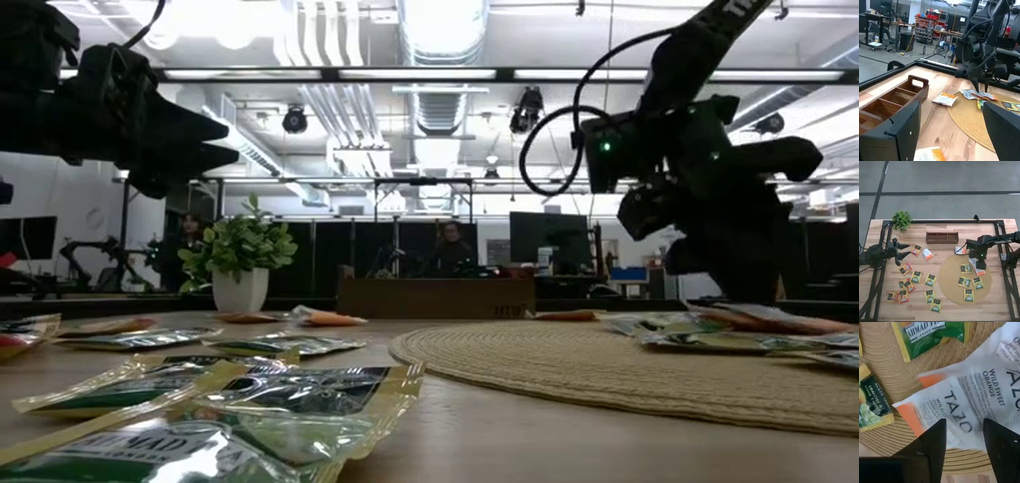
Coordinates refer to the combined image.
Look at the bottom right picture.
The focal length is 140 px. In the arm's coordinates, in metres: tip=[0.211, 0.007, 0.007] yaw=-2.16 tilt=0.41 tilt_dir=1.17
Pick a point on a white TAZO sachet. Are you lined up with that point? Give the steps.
White TAZO sachet: pixel (979, 404)
Where the gripper would land: (972, 419)
Offset right in the image ≈ 0.005 m
Offset up in the image ≈ 0.014 m
Image right, in the arm's axes = (cos(yaw), sin(yaw)) = (cos(-2.16), sin(-2.16)) = (-0.556, -0.831)
Image up, in the arm's axes = (-sin(yaw), cos(yaw)) = (0.831, -0.556)
Move = offset right × image right + offset up × image up = 0.005 × (-0.556, -0.831) + 0.014 × (0.831, -0.556) = (0.009, -0.012) m
Goal = tip + move = (0.211, 0.007) + (0.009, -0.012) = (0.220, -0.005) m
Distance to move = √(0.009² + (-0.012)²) = 0.015 m
Lined up (within 0.02 m)? 0.015 < 0.02, so yes
